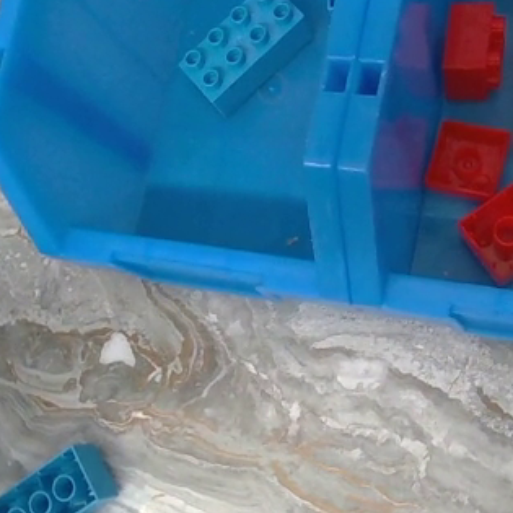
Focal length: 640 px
if the fingers only open to 2 inches, is the blue lego at column 245, row 41 narrow enough for them? -> yep
Starting from the blue lego at column 245, row 41, which way in the image do you go to reach the bin at column 196, row 261: up or down? -> down
